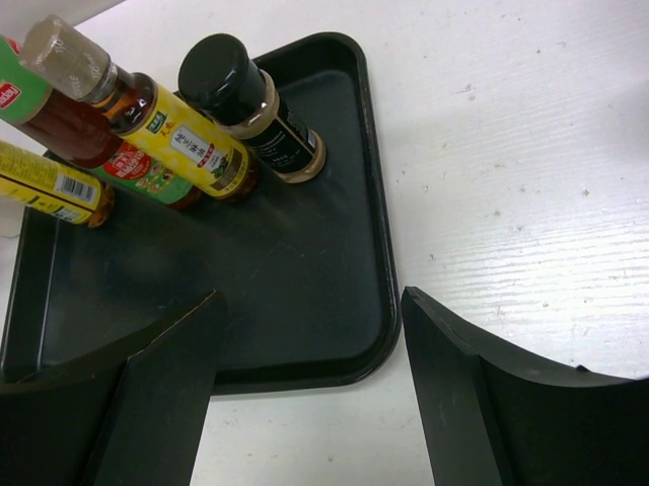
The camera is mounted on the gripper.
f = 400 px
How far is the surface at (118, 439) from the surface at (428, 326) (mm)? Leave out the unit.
79
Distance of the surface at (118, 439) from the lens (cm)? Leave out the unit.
7.4
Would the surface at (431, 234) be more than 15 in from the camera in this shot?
no
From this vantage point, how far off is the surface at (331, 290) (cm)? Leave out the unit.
25.4
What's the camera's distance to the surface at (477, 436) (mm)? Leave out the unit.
76
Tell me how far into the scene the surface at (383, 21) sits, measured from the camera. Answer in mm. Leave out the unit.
294
